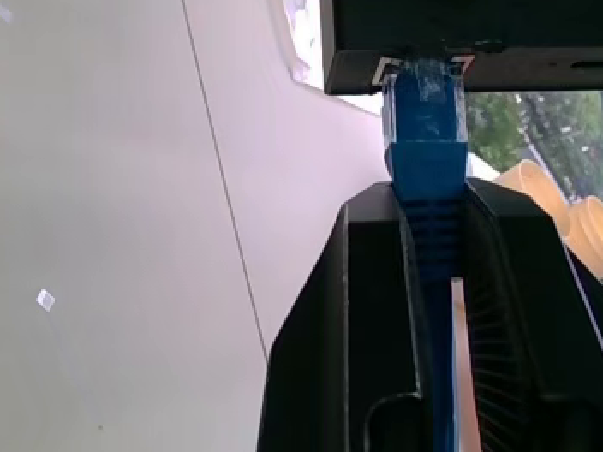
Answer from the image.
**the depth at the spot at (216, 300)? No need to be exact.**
0.28 m

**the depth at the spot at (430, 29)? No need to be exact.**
0.09 m

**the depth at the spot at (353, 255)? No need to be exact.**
0.08 m

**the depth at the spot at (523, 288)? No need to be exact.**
0.07 m

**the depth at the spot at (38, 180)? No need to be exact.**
0.23 m

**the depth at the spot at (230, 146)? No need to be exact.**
0.34 m

